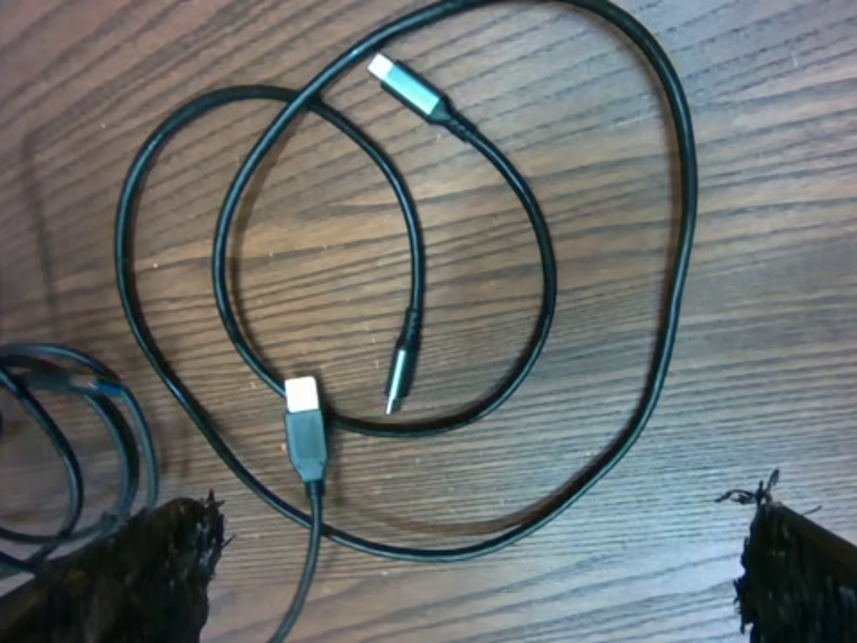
Operator: Where does the silver plug at (302, 402) sit laterally compared with the fingertips (inches)? Leave out the unit. Use signs: + is left.
Robot: +3.1
Operator: In the approach direction, what's the distance between the fingertips and the silver plug at (302, 402) (inches)? Leave out the unit.
Robot: 5.2
